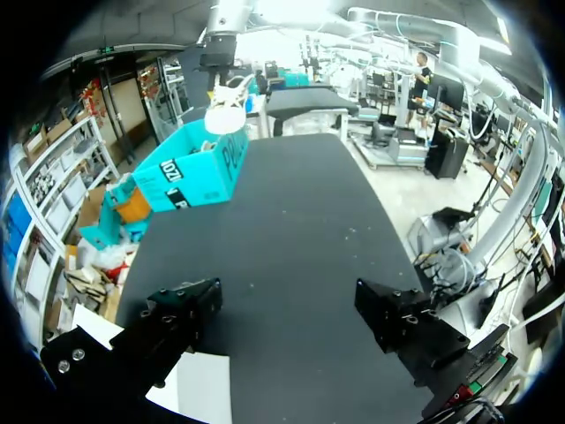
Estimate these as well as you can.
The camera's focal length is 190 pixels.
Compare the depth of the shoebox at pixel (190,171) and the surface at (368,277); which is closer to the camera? The surface at (368,277).
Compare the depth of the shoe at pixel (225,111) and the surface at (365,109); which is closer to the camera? The shoe at pixel (225,111).
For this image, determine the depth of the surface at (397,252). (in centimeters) 33.5 centimeters.
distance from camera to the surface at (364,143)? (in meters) 2.056 meters.
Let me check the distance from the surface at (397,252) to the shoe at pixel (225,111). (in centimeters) 47.5 centimeters.
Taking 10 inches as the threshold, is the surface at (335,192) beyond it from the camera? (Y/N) Y.
